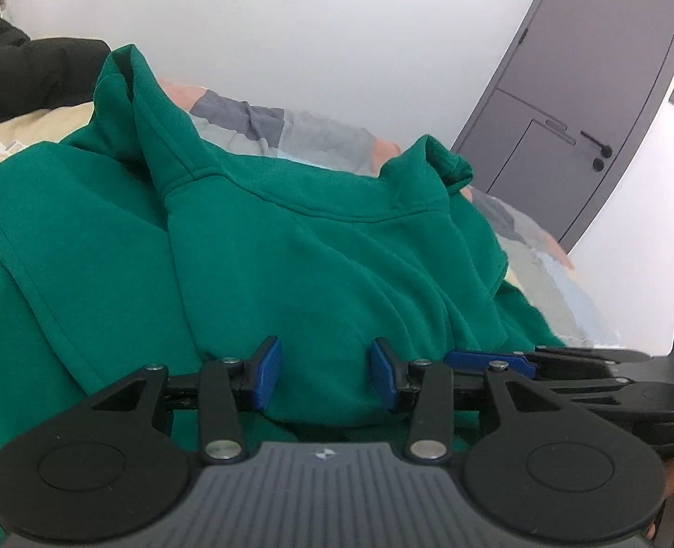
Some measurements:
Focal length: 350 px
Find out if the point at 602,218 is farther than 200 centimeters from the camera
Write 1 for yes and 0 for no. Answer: 0
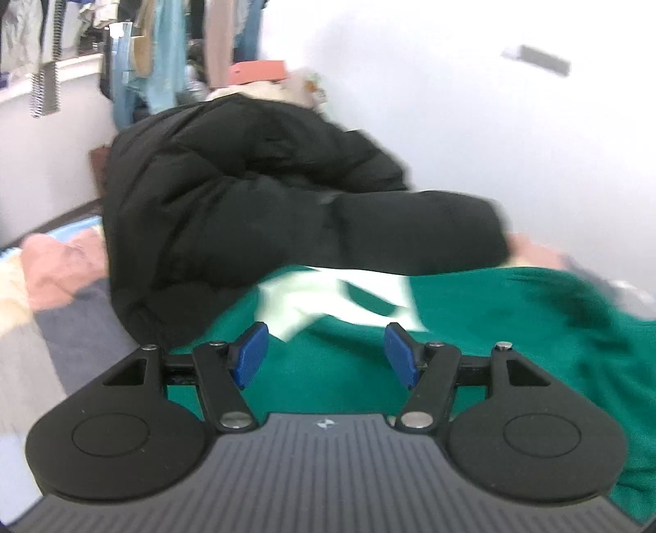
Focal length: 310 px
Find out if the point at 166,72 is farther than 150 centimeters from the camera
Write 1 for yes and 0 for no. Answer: 0
